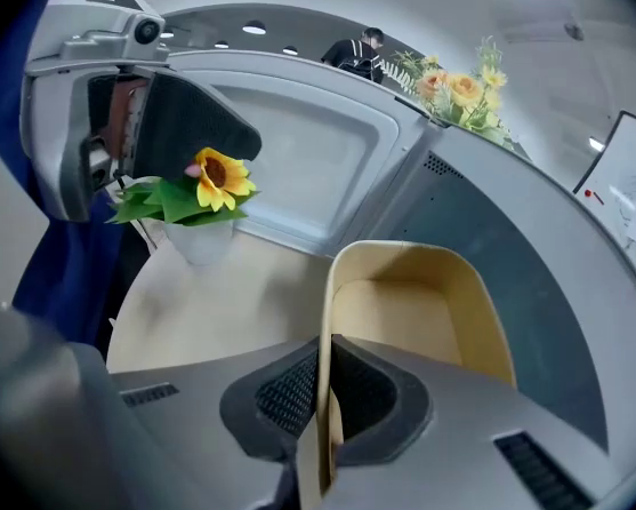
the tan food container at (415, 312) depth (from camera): 13.1cm.
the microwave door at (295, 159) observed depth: 19.5cm.
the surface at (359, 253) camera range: 12.9cm.
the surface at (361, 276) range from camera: 14.3cm.
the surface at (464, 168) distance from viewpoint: 9.7cm.
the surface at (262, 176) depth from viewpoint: 21.9cm.
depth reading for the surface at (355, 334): 12.7cm.
